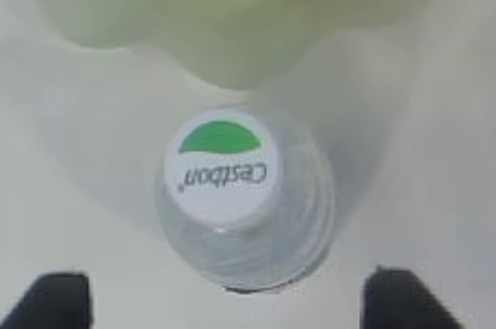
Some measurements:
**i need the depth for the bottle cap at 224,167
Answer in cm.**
27.9 centimeters.

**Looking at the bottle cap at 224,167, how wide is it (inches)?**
1.2 inches.

